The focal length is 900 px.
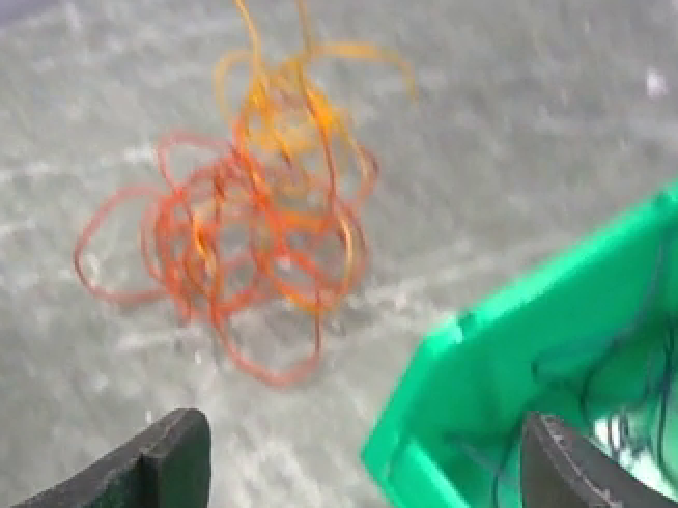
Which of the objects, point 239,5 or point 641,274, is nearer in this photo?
point 641,274

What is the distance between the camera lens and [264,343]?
0.436 metres

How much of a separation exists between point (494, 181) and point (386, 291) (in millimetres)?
85

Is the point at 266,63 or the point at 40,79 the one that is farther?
the point at 40,79

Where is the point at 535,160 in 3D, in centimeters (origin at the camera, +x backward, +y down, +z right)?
(-47.0, -4.8, 10.4)

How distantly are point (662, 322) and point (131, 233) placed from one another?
0.928ft

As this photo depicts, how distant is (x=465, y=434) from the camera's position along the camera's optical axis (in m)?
0.365

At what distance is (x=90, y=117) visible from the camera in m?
0.571

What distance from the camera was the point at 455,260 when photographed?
442 mm

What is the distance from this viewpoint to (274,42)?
0.577m

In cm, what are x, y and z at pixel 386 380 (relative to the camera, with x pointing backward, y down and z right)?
(-40.9, 5.8, 2.2)

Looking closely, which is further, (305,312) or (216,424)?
(305,312)

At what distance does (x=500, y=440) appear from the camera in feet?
1.231

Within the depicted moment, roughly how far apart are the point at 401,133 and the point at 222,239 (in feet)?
0.374

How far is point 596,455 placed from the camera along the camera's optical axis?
115 mm

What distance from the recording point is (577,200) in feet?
1.471

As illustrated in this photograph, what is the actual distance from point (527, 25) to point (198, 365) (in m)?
0.278

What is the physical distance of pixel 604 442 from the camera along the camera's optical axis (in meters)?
0.362

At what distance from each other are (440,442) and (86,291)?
0.723ft

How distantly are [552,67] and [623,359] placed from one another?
0.198m

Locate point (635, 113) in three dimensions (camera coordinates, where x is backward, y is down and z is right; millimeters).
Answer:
(-476, -75, 158)

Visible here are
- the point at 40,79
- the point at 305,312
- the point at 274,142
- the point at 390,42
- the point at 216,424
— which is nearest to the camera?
the point at 216,424

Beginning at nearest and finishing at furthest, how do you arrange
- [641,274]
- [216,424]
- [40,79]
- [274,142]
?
[641,274] → [216,424] → [274,142] → [40,79]
